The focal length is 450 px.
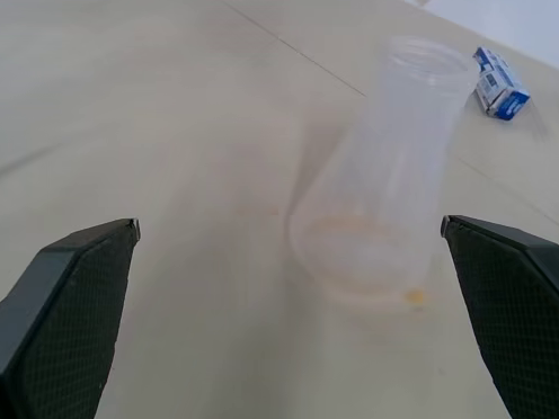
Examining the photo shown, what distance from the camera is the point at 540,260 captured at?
7.2cm

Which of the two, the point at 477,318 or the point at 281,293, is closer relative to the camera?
the point at 477,318

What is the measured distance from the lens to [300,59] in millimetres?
546

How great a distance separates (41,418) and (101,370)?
19 mm

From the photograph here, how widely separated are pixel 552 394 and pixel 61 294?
75 millimetres

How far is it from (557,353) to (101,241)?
77 mm

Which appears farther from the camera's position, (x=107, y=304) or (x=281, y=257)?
(x=281, y=257)

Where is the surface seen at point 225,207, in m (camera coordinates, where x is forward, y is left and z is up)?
(0.309, 0.037, 0.001)

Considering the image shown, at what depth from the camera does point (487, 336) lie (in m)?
0.085

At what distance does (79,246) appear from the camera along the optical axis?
7.5 cm

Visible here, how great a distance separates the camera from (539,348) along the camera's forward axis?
0.070 meters

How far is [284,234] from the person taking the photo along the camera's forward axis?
0.298 m

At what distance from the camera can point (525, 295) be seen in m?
0.073

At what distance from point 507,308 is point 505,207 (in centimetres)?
32.7

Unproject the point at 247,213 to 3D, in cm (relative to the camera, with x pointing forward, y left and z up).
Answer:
(30.8, 2.3, -0.2)

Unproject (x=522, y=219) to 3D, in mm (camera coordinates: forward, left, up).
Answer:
(361, -196, -8)

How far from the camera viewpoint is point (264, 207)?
12.41 inches

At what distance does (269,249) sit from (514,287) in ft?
0.708

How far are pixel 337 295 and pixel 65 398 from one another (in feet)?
0.697

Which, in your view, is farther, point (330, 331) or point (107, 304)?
point (330, 331)

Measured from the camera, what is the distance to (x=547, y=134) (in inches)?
19.92
